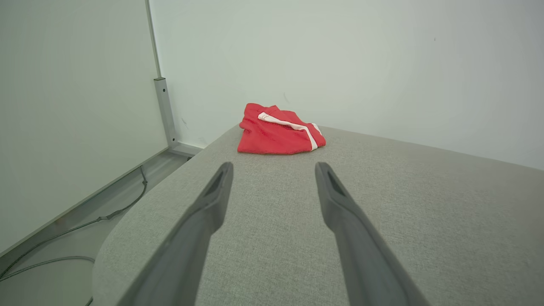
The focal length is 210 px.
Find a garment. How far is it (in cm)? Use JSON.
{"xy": [276, 134], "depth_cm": 40.7}
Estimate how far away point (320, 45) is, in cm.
62.2
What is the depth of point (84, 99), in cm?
58.6
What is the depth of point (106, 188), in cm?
70.4
